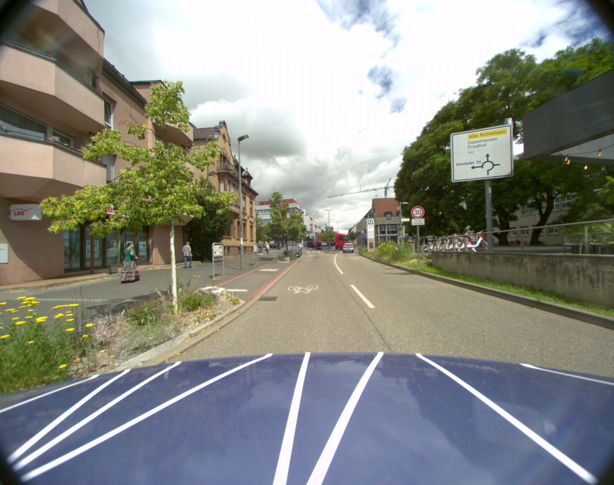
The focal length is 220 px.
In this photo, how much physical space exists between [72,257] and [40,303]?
4466 millimetres

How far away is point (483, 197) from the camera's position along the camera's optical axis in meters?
16.8

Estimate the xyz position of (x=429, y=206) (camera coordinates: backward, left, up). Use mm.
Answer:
(-21156, -11918, 3725)

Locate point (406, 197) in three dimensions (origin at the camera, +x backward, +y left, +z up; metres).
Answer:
(-25.60, -11.70, 5.68)

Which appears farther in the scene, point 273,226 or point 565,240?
point 273,226

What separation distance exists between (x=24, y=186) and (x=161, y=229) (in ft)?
21.6

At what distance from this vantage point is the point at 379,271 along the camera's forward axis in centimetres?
1208

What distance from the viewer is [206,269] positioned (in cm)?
1366

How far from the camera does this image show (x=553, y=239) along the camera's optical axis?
3030cm

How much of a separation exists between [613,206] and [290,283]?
12954 mm

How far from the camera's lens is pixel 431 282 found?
26.8 ft

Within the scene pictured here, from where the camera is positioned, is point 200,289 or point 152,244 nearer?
point 200,289

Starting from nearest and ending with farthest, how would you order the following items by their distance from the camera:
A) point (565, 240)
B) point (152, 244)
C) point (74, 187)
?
point (74, 187) < point (565, 240) < point (152, 244)

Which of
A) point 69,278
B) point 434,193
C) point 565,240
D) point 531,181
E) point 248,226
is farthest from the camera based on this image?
point 248,226

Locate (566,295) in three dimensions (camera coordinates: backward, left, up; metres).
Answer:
(-4.69, -5.62, -1.11)

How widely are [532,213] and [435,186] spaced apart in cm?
2375

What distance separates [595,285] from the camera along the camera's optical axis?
4.17 metres

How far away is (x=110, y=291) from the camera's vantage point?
7550 millimetres

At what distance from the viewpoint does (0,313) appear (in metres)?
5.23

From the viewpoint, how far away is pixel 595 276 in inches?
165

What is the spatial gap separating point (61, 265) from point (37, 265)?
751mm

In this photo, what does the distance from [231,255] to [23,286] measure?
15.6 meters

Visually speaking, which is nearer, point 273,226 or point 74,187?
point 74,187
